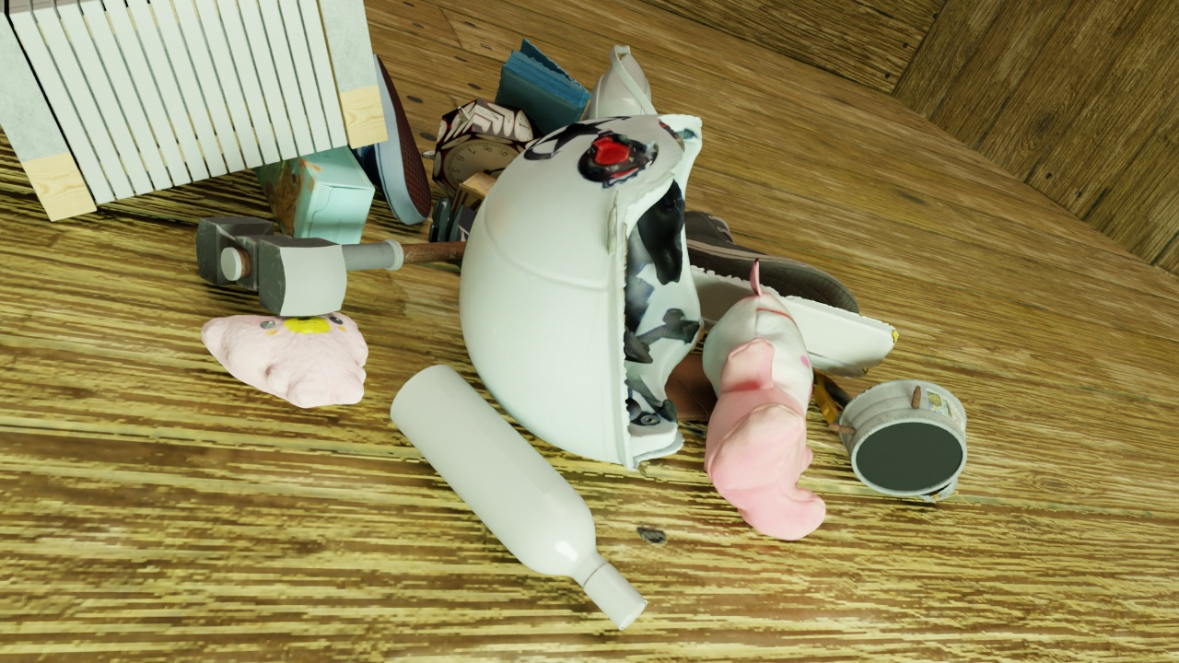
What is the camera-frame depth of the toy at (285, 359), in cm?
53.3
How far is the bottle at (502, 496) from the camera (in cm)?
50.7
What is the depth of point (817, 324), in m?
0.767
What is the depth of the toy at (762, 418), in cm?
65.9
